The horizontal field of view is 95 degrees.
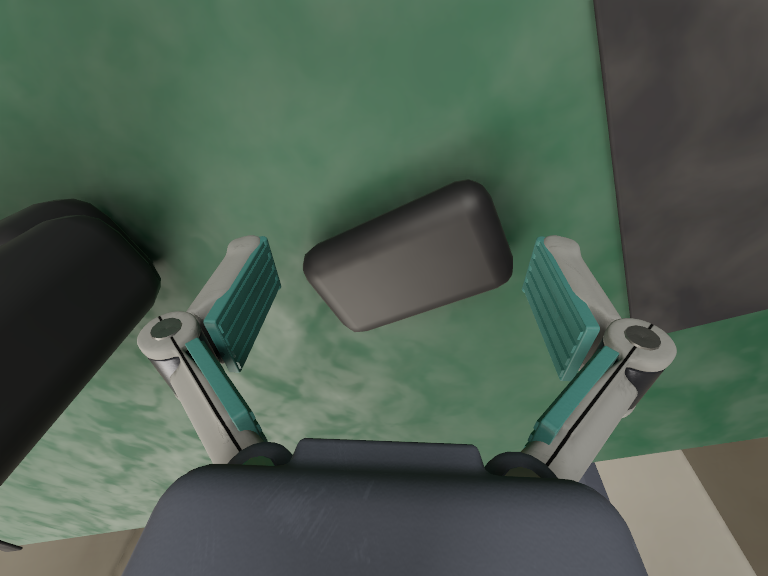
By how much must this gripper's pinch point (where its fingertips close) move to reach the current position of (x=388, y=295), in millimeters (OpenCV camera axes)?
(-3, 14, 44)

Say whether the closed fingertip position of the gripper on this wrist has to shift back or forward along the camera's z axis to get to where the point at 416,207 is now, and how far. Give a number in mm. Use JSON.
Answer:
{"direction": "forward", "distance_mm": 22}

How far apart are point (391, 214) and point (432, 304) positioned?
51 millimetres

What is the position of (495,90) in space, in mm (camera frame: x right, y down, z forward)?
(44, -79, 141)

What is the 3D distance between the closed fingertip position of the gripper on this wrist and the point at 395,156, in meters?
0.055

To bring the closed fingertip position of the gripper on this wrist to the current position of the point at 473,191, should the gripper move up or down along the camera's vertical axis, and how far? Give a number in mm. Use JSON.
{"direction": "up", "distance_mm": 30}

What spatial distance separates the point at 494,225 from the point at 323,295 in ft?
0.297

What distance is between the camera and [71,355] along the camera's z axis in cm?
13.0

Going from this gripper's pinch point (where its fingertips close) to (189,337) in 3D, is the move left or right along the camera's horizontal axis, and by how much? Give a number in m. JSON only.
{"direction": "left", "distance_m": 0.057}

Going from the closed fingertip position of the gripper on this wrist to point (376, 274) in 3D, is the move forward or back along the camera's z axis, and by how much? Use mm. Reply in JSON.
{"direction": "forward", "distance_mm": 36}

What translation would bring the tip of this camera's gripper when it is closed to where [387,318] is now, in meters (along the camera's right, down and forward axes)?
(-0.004, 0.027, 0.054)

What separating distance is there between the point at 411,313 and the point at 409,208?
0.057 m

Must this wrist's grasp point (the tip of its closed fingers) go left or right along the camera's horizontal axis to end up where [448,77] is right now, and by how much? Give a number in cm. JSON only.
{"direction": "right", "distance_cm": 2.0}

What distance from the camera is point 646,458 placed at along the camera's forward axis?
0.644m

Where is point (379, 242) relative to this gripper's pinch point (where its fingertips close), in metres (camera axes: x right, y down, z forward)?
(-0.008, -0.011, 0.026)

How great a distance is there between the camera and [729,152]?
14.8cm

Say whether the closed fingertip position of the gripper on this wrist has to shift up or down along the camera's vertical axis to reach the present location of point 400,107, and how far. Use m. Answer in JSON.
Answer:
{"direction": "up", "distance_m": 0.065}

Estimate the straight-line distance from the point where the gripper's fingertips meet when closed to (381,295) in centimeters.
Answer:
4.7

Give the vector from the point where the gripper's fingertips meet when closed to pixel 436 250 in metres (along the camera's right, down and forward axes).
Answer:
(0.018, -0.007, 0.025)

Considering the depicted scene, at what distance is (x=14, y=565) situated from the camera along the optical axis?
6.599 ft
